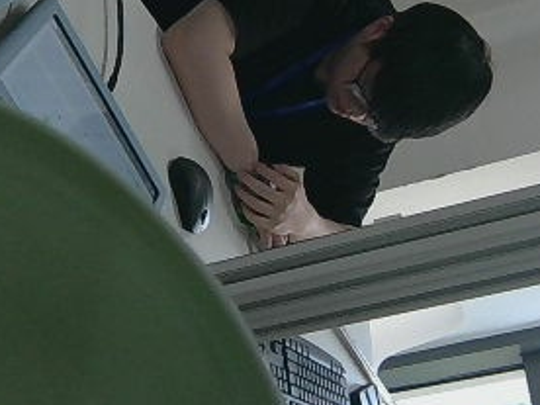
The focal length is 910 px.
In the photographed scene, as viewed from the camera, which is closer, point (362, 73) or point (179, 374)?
point (179, 374)

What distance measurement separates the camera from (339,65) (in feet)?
4.831

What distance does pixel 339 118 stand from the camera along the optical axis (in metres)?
1.595

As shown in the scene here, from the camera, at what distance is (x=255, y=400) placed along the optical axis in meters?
0.187

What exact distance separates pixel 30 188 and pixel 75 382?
0.042m

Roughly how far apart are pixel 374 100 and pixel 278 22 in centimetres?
20.7

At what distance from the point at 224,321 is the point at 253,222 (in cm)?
126.5

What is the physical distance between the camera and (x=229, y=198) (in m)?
1.450

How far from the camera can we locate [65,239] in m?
0.193

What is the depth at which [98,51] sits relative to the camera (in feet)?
3.782

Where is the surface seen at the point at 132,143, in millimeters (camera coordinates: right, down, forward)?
(-170, -72, 1115)

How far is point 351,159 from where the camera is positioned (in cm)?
162.7

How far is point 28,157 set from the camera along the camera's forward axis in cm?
18.8

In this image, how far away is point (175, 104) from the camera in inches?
52.93

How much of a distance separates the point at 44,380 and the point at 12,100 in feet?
2.500

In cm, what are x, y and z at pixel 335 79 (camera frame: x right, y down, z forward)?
(10.7, -20.2, 148.1)

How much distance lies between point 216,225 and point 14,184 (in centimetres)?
118.2

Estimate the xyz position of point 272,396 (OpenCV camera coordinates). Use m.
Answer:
(0.001, 0.038, 0.187)
